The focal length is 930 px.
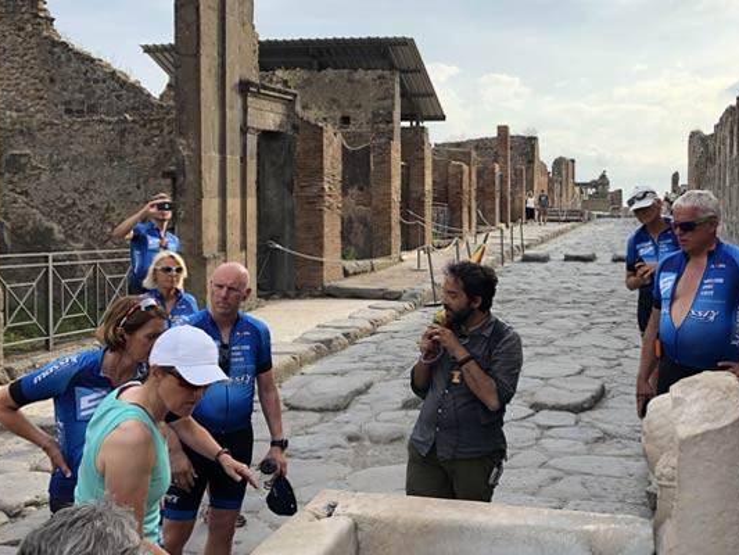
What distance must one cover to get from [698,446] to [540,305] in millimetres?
9878

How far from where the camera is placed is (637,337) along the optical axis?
9.66 meters

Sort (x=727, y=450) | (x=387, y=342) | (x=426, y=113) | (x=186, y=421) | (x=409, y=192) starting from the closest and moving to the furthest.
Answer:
(x=727, y=450)
(x=186, y=421)
(x=387, y=342)
(x=409, y=192)
(x=426, y=113)

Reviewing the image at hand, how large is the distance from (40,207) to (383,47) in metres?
10.5

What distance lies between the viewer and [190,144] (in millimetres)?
10903

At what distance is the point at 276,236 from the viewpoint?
45.7 ft

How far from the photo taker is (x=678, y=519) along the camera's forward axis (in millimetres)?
2546

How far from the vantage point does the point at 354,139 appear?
19.2 meters

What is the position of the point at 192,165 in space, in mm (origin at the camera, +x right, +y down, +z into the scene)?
(-2093, -1316, 10919)

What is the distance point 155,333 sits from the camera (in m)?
3.08

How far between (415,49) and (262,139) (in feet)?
29.6

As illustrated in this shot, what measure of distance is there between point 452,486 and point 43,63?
13.8m

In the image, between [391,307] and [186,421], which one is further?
[391,307]

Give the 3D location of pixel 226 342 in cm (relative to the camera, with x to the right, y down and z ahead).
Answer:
(-58, 26, 377)

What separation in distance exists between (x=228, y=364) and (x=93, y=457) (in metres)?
1.32

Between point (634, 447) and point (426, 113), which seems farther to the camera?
point (426, 113)

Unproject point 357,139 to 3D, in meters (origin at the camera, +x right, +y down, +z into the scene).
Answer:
(-0.26, -2.85, 19.16)

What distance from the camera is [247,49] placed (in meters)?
12.1

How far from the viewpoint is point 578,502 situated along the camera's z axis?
464 cm

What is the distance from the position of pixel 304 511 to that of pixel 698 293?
185 centimetres

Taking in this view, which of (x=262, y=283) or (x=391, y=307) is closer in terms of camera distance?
(x=391, y=307)

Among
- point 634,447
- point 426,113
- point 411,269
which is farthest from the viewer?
point 426,113

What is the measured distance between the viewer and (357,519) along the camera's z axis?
9.78ft
